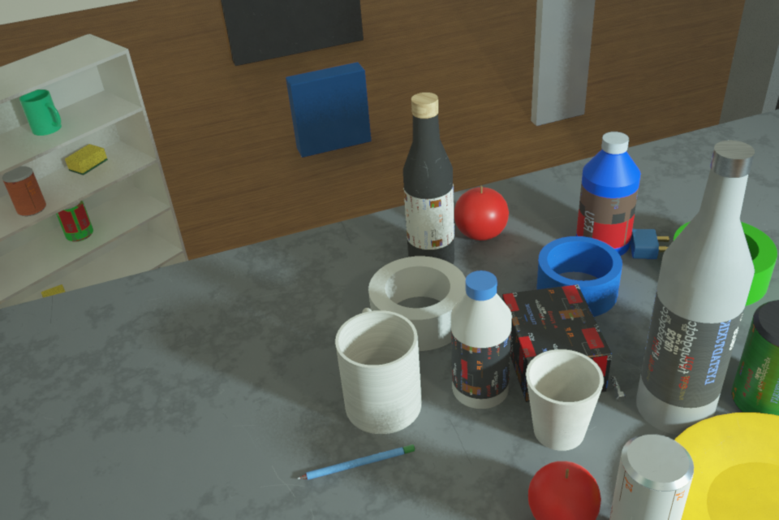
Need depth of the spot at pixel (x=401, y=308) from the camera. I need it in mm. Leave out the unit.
876
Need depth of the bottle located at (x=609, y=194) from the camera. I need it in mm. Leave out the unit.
939
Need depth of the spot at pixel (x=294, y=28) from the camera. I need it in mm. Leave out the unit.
3873
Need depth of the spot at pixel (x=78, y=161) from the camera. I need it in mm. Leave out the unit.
2130
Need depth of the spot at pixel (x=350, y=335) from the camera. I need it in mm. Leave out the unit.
803
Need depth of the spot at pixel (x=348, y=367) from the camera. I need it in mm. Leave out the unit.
753
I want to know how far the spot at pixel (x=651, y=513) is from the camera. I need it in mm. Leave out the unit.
591
